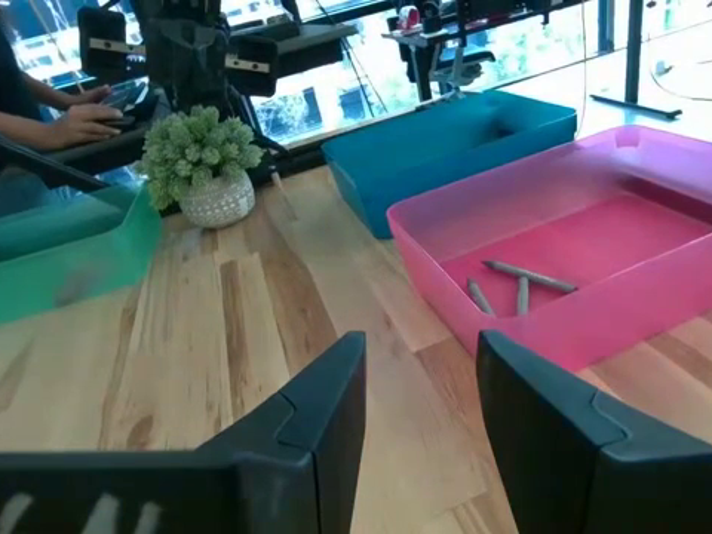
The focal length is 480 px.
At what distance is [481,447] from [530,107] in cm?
46.3

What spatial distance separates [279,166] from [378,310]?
1.405 ft

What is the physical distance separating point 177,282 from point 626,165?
1.546 feet

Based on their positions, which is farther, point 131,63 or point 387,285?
point 131,63

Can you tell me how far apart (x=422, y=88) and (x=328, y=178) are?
2.658 m

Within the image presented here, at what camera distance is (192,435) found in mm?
323

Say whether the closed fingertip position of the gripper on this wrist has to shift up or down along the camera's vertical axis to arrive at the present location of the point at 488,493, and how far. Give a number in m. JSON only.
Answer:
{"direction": "down", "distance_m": 0.096}

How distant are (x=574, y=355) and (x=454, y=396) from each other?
77mm

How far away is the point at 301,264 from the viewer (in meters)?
0.491

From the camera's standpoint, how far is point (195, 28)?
0.474m

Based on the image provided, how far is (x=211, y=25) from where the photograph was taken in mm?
491

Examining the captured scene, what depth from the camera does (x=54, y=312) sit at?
0.534m

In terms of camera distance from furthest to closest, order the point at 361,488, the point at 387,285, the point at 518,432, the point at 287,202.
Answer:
the point at 287,202 > the point at 387,285 > the point at 361,488 > the point at 518,432

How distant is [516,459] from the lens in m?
0.081

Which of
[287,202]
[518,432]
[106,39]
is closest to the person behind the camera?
[518,432]

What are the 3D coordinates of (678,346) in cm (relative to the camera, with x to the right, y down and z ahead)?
(20.2, 5.0, 28.8)

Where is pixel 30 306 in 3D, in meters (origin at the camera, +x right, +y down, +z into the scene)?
(-0.352, 0.043, 0.536)

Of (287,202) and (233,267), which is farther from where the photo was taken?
(287,202)

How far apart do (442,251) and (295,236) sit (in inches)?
7.44

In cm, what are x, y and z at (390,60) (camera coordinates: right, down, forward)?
(25.9, -151.3, 350.3)

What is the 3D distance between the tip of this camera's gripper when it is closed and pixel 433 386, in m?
0.211

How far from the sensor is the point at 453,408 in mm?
290

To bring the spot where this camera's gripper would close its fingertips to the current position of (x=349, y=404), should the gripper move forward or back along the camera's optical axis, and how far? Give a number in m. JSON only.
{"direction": "back", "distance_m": 0.031}

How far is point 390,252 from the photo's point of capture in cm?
46.8

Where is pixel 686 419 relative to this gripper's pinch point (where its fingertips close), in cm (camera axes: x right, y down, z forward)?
(16.1, 6.3, 13.8)

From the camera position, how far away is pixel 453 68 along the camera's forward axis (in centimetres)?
323.3

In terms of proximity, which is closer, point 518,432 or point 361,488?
point 518,432
